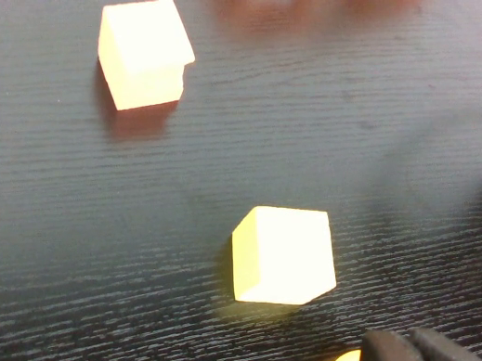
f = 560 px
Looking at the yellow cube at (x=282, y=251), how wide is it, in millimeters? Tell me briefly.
Around 50 mm, I'd say.

